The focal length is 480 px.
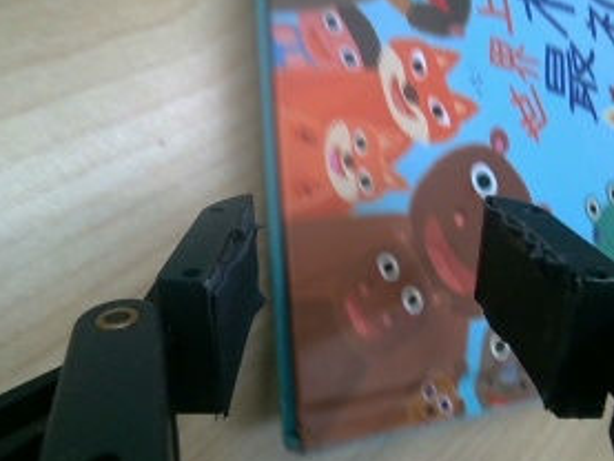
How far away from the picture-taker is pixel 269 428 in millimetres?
113

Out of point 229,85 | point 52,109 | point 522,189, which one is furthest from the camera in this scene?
point 522,189

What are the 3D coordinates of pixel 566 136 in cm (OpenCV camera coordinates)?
(9.4, -3.4, 17.0)

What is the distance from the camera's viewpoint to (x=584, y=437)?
15.9 cm

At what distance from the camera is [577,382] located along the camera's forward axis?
73 millimetres

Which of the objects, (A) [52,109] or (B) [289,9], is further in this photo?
(B) [289,9]

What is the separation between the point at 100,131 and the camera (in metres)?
0.109

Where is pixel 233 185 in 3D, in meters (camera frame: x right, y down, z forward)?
(-0.018, -0.011, 0.121)

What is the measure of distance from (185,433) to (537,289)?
7.8cm

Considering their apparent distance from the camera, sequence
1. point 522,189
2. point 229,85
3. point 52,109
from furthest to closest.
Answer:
point 522,189 → point 229,85 → point 52,109

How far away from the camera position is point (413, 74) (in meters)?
0.140

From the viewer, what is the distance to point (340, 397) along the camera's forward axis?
0.393ft

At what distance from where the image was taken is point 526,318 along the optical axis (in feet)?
0.270

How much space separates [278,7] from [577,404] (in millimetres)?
117

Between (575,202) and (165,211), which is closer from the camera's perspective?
(165,211)

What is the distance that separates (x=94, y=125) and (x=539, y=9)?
0.532ft

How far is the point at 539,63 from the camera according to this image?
17.1cm

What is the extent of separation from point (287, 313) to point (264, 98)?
0.187 feet

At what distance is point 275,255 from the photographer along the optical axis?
10.5 centimetres

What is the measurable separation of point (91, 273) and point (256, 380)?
4.4 cm

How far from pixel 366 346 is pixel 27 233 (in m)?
0.076

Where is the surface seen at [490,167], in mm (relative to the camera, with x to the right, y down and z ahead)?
(58, -20, 150)
